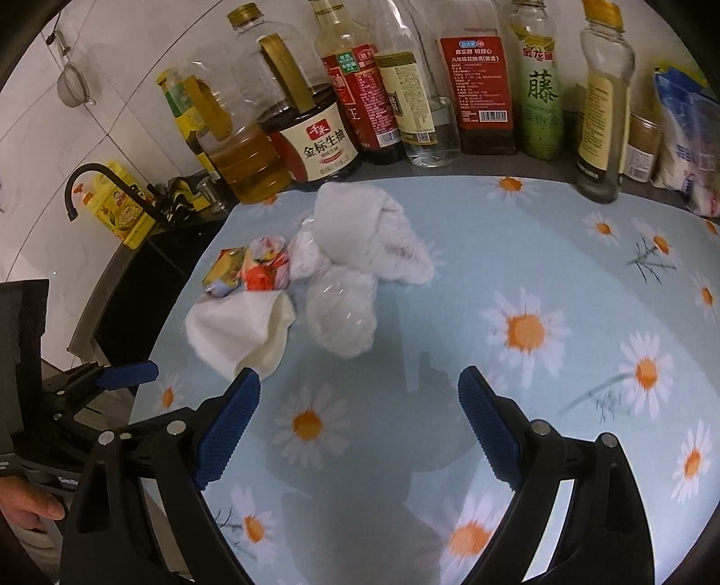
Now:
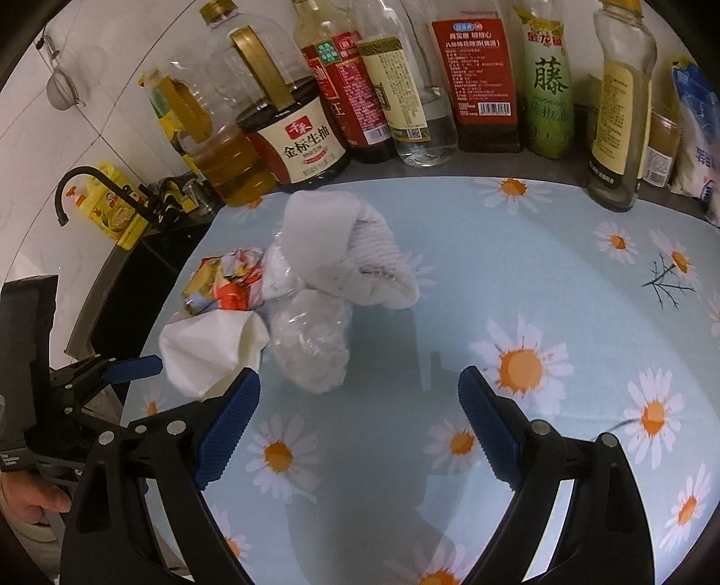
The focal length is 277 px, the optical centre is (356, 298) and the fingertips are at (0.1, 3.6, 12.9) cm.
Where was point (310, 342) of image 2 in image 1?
[342, 311]
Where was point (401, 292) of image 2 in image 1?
[419, 269]
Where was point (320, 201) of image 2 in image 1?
[349, 191]
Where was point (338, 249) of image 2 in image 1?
[366, 231]
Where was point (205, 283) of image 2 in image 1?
[226, 271]
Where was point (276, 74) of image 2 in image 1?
[301, 78]
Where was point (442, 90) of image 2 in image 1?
[447, 99]
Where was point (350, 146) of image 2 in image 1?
[363, 148]
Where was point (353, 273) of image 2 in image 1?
[379, 251]
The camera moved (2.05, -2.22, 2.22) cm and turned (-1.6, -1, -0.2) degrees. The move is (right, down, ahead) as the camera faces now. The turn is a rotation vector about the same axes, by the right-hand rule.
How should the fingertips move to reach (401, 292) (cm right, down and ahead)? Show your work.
In image 1: (419, 269)
Lens distortion: small
Without the rotation = (419, 269) rotated by (1.6, 1, 0.2) degrees = (424, 261)
Disparity in y = 261 - 292 = -31 px
Pixels from centre = 261 - 298 = -37 px
Depth = (focal length × move down - pixels from centre × move ahead) / disparity = (277 × (-2.22) - (-37) × 2.22) / (-31) = (-614.94 - (-82.14)) / (-31) = -532.8 / (-31) = 17.2 cm
Right of the camera = (x - centre x) × depth / focal length = (401 - 356) × 17.2 / 277 = 2.8 cm
Down from the camera = (y - centre y) × depth / focal length = (292 - 298) × 17.2 / 277 = -0.4 cm
From the fingertips = (right, down, depth) - fingertips = (2.8, -0.4, 17.2) - (0.1, 3.6, 12.9) = (2.7, -4.0, 4.3) cm
Between the fingers? no
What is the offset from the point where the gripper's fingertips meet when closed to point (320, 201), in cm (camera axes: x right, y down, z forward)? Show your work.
In image 1: (349, 191)
Lens distortion: small
Without the rotation = (349, 191) rotated by (1.6, 1, 0.2) degrees = (354, 182)
Disparity in x = 354 - 320 = 34 px
Pixels from centre = 354 - 356 = -2 px
Depth = (focal length × move right - pixels from centre × move ahead) / disparity = (277 × 2.05 - (-2) × 2.22) / 34 = (567.85 - (-4.44)) / 34 = 572.29 / 34 = 16.8 cm
Right of the camera ≈ -2.3 cm
Down from the camera ≈ -6.2 cm
From the fingertips = (right, down, depth) - fingertips = (-2.3, -6.2, 16.8) - (0.1, 3.6, 12.9) = (-2.4, -9.8, 3.9) cm
Between the fingers? no
